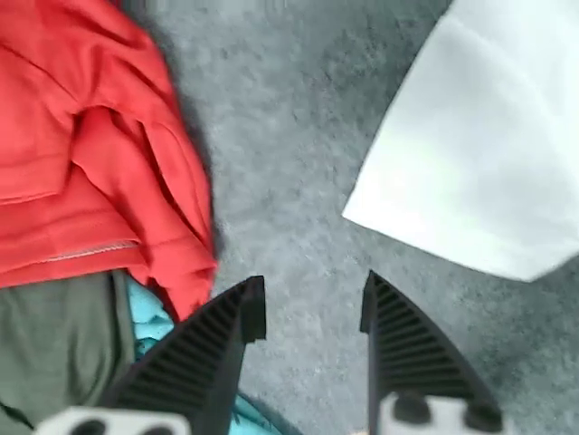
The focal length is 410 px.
Relative to the camera, point 567,235 sits at a depth of 8.6 in.
The estimated distance from point 50,261 to point 120,198 is 1.7 in.
Between point 66,39 and point 529,327, the one more in the foreground is point 66,39.
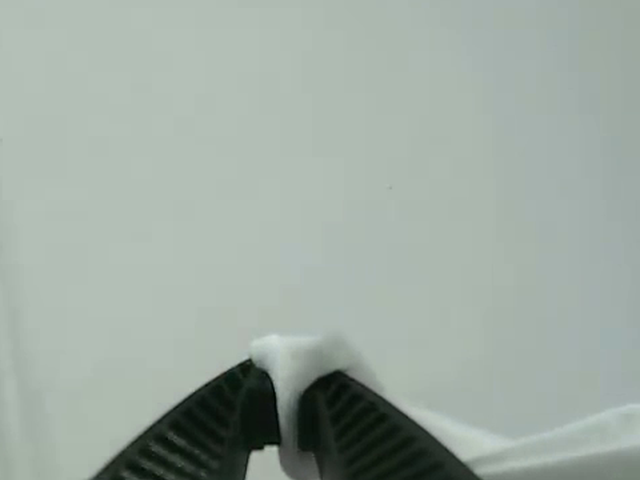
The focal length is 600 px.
Relative to the camera, point 95,327 sits at a depth of 21.4 in.
The estimated distance from point 472,410 to point 95,327 is 13.2 in.
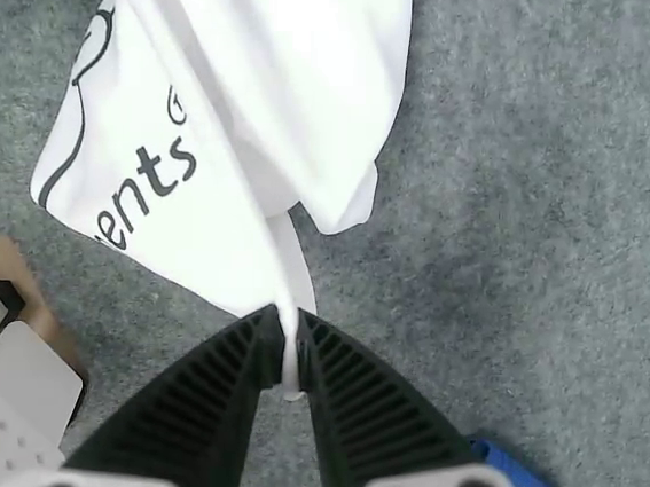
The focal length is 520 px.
Relative to the camera, point 404,348 sits at a depth of 11.2 in.
The estimated distance from point 319,375 to point 468,23 is 7.4 in.
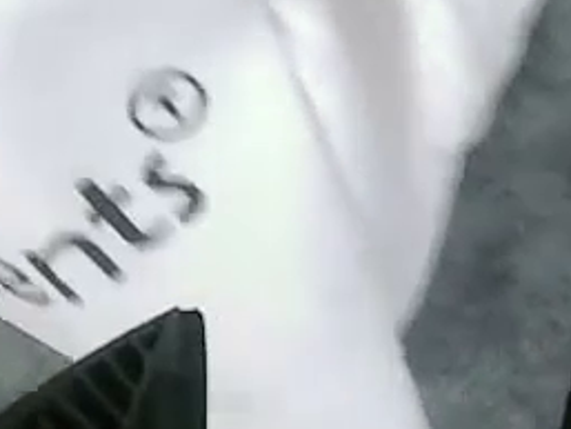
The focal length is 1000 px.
Relative to the camera, point 456,281 sits at a depth of 9.6 in.
The estimated distance from point 456,281 to point 505,58 is 2.2 in.
